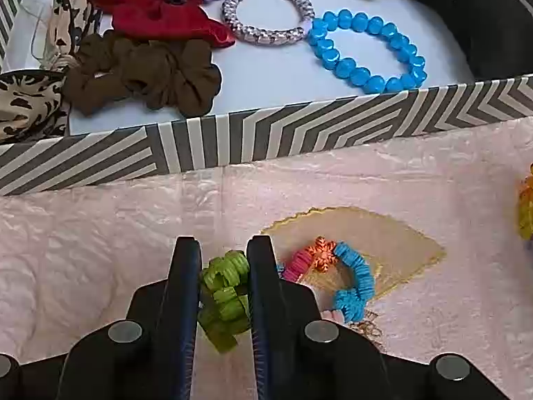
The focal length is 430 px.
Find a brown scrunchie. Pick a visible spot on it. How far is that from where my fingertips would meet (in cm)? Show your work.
Where the fingertips would meet: at (224, 250), depth ≈ 13.1 cm
Brown scrunchie: at (164, 73), depth ≈ 18.4 cm
Forward = object depth - fingertip depth = 18.4 - 13.1 = 5.3 cm
Right of the fingertips ≈ -2.6 cm
Down from the fingertips ≈ -6.4 cm
Distance = sqrt(forward^2 + right^2 + down^2) = sqrt(5.3^2 + (-2.6)^2 + (-6.4)^2) = 8.7 cm
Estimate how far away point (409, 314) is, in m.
0.137
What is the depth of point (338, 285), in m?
0.147
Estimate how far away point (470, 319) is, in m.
0.132
